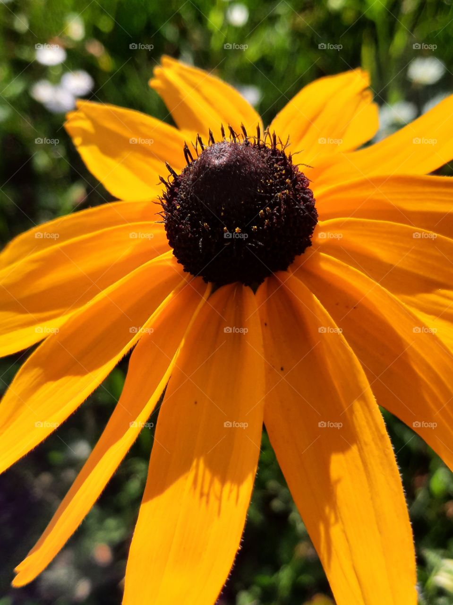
1. I'm wondering how far the yellow petal at (x=122, y=421) is from the flower disc florets at (x=239, y=210).
1) 2.8 cm 2) 1.7 cm
1
2. Quick check: width of the flower disc florets?
1) 5.6 cm 2) 3.2 cm 3) 1.8 cm
3
